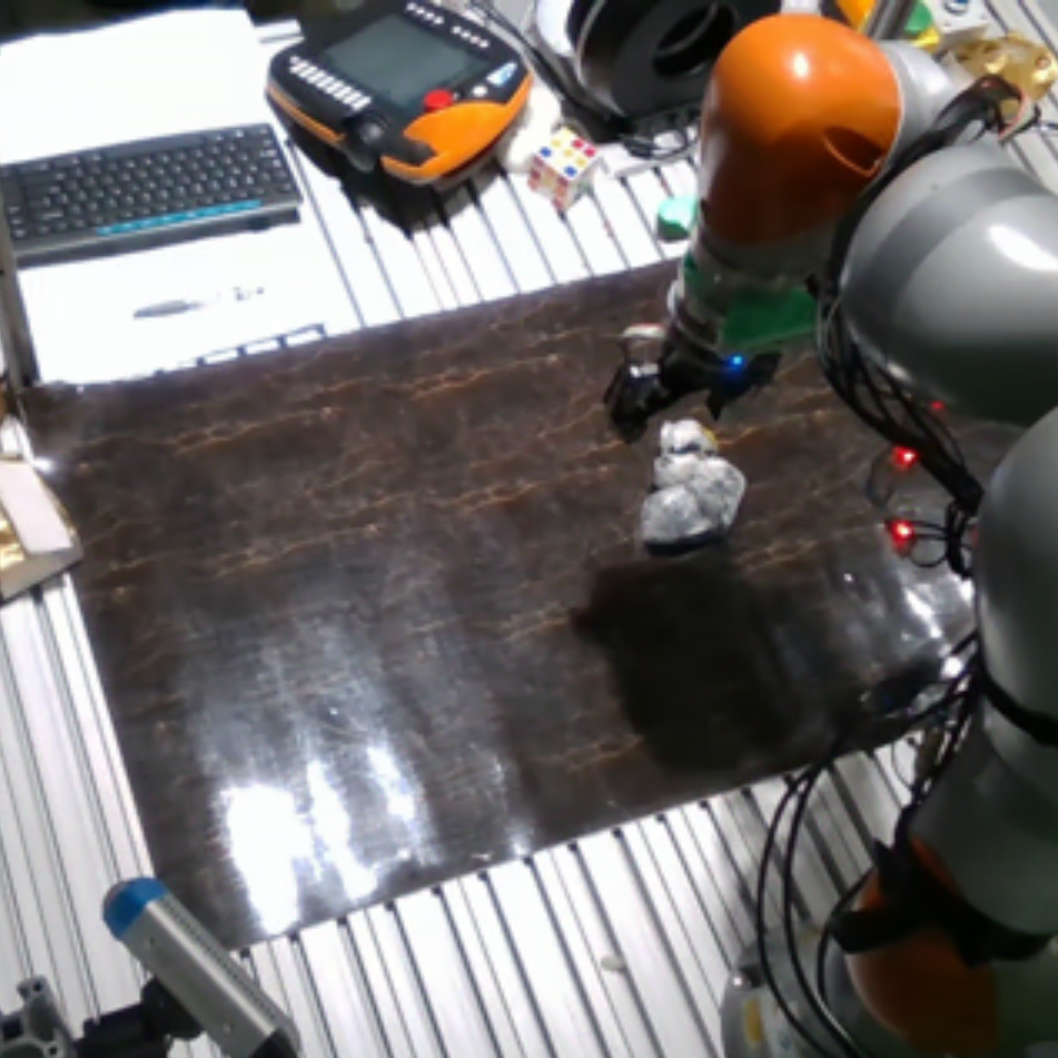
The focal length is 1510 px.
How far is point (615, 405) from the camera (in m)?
1.274
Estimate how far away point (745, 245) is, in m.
1.056
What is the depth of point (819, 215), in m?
1.007
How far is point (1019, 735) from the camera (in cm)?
84.3
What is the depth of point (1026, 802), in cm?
86.4
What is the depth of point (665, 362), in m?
1.233
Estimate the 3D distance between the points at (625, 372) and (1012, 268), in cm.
44.9
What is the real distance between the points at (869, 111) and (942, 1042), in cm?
59.1
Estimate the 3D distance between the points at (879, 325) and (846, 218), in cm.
17.1
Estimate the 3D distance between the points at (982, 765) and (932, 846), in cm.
7.1
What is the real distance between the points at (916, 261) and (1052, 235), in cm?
7.2
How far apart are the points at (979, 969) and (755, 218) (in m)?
0.506
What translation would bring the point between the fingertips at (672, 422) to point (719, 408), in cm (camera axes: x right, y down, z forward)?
4.2, -1.2, 0.2
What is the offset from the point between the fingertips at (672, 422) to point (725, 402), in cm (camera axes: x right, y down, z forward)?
4.5, -1.6, -1.4
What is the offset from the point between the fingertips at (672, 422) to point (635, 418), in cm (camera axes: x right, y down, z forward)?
-4.0, 0.4, -5.8
